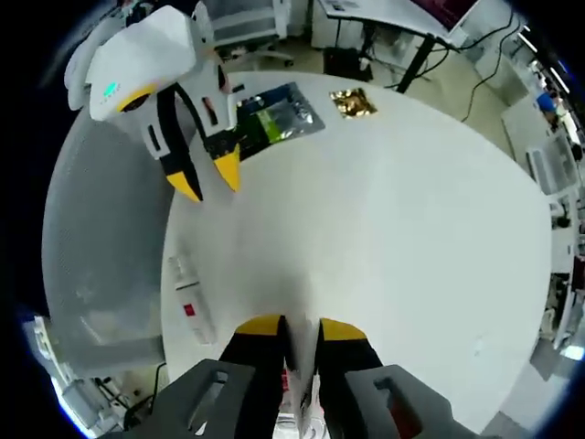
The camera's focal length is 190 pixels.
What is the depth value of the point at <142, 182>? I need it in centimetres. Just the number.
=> 20.1
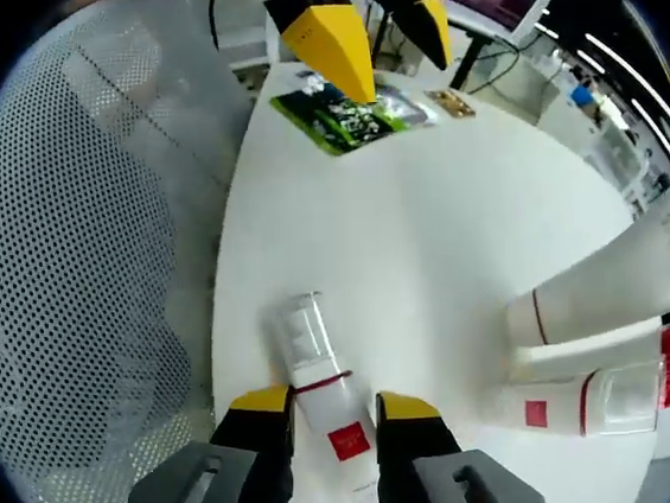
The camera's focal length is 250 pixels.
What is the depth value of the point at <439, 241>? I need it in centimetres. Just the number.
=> 16.9
